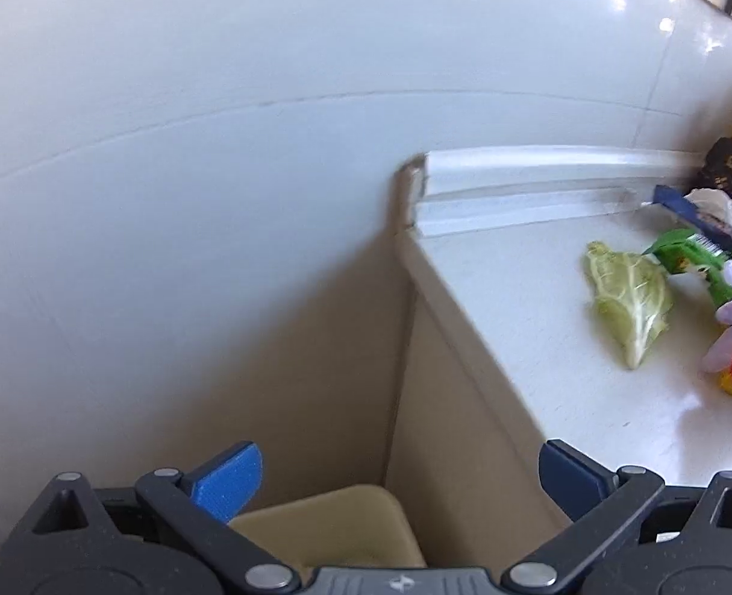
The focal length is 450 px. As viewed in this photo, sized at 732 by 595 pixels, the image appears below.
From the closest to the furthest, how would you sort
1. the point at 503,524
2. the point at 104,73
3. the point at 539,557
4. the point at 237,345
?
the point at 539,557 < the point at 104,73 < the point at 503,524 < the point at 237,345

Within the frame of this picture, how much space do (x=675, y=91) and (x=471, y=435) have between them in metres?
0.42

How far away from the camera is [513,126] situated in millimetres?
327

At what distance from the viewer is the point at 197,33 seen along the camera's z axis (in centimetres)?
20.6

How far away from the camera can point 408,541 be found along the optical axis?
414mm

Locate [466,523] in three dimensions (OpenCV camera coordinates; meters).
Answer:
(0.101, 0.232, 0.405)

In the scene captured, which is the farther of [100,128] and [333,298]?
[333,298]

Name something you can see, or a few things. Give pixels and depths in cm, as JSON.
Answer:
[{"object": "white counter", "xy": [531, 317], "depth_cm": 28.7}, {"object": "cream plastic bin", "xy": [338, 525], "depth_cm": 49.9}]

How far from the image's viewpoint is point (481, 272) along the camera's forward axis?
1.040 ft

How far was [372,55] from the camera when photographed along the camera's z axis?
253 millimetres

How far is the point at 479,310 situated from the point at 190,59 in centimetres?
24.3

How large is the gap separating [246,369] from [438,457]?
21.8cm

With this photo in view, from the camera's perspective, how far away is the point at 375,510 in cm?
47.4

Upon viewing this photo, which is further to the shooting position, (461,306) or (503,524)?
(503,524)

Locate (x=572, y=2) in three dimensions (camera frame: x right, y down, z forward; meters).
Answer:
(0.149, -0.232, 0.256)

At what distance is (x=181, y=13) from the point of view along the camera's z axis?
194 millimetres

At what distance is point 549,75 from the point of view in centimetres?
30.1

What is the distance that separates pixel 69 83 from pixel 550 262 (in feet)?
1.19
